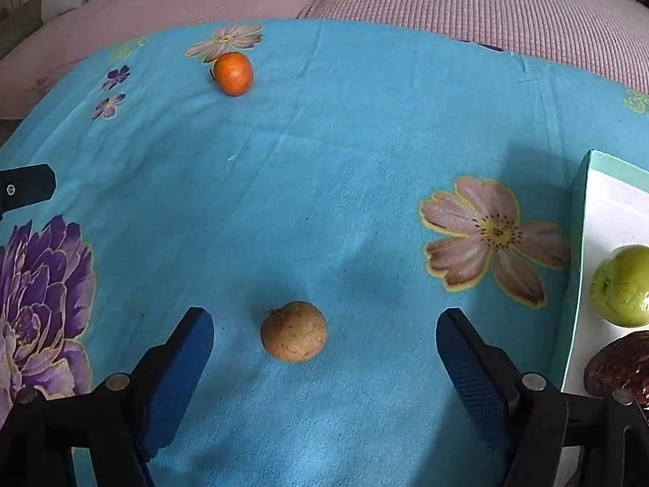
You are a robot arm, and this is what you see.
Q1. How broad is the small tan fruit at (x=294, y=332)? No need to be exact.
A1. 3 cm

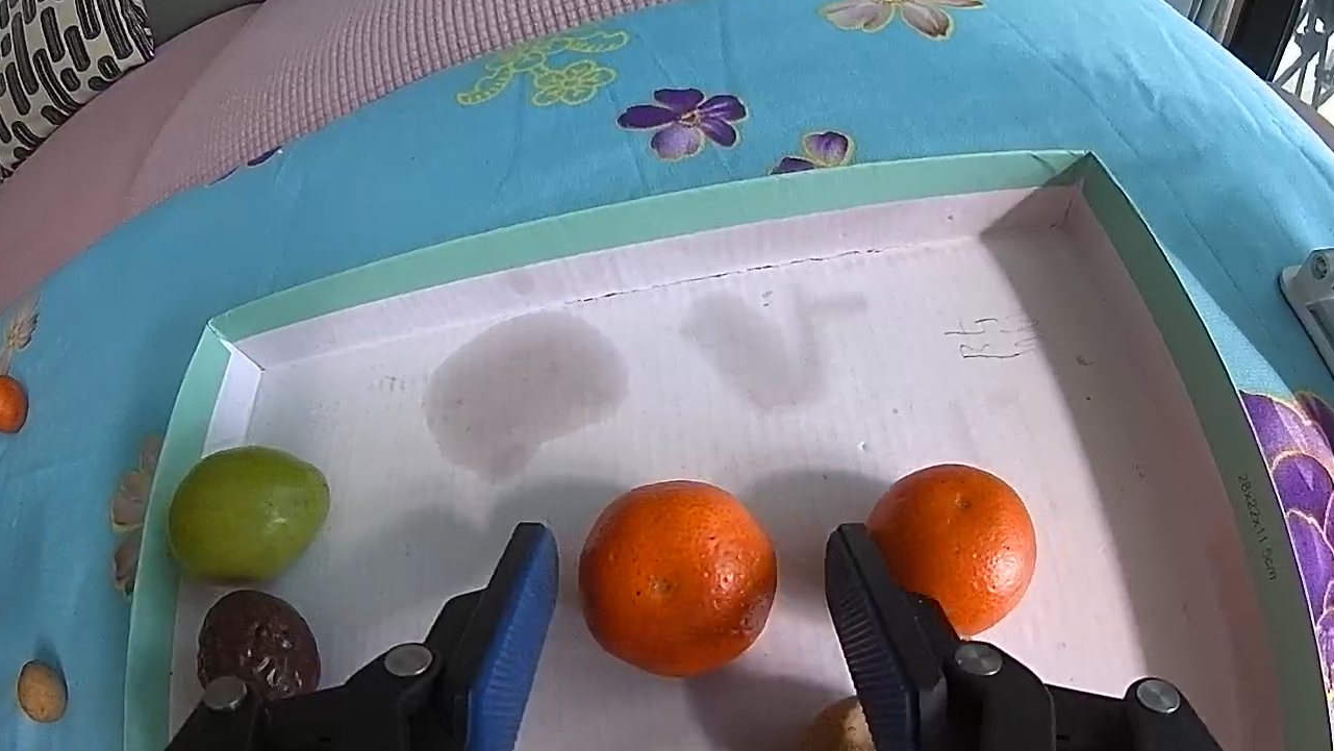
Q2. How broad is the orange at (x=675, y=562)? No need to be exact.
A2. 4 cm

